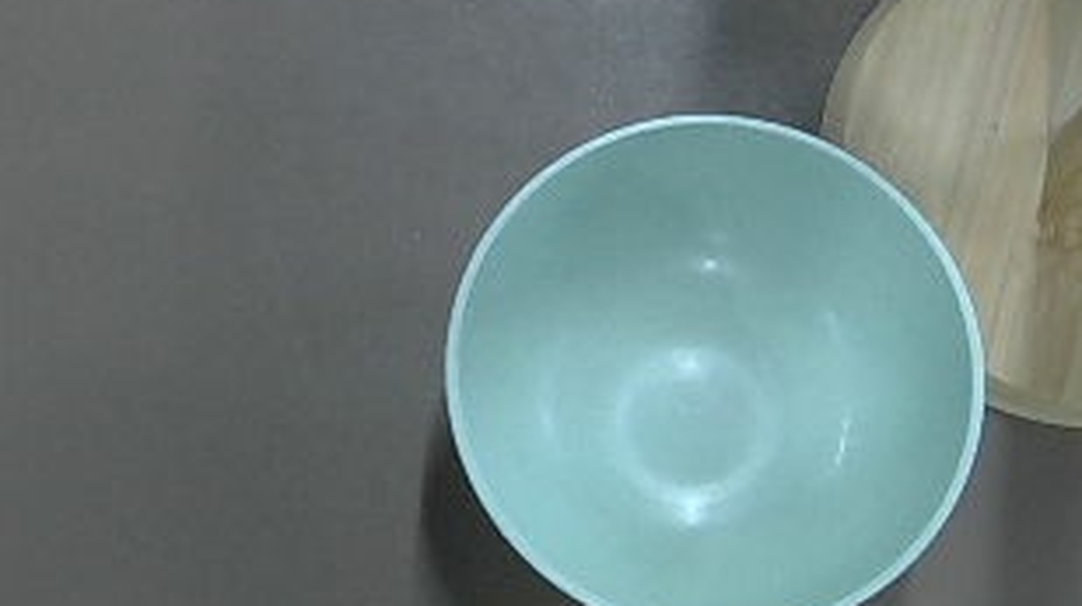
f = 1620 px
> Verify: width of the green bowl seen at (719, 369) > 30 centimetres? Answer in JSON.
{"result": false}
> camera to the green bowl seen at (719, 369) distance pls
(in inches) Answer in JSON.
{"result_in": 17.8}
